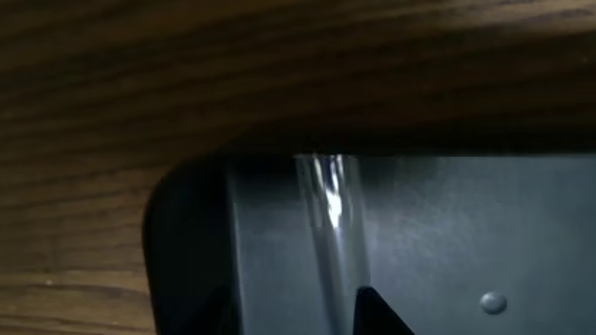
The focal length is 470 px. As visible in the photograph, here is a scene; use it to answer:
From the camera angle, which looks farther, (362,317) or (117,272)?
(117,272)

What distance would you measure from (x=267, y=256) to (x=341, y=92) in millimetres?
58

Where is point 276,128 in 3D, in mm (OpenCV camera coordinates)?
(-7, -12, 142)

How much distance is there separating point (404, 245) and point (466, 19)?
0.071 metres

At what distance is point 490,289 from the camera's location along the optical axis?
154mm

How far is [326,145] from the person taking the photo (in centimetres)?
13.8

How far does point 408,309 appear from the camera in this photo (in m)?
0.157

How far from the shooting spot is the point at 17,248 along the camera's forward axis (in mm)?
160

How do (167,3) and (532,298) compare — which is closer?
(167,3)

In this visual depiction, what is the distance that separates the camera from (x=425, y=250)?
0.151 meters

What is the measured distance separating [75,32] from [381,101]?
93 millimetres

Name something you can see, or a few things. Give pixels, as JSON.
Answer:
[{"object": "clear test tube", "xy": [331, 223]}]

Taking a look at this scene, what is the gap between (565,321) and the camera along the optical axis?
157 mm

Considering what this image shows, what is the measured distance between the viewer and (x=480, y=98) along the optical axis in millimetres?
136

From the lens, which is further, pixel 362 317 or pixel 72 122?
pixel 72 122

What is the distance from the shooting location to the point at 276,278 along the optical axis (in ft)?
0.511

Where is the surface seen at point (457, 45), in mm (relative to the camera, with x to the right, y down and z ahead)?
(45, -35, 131)

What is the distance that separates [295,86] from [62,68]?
71 mm
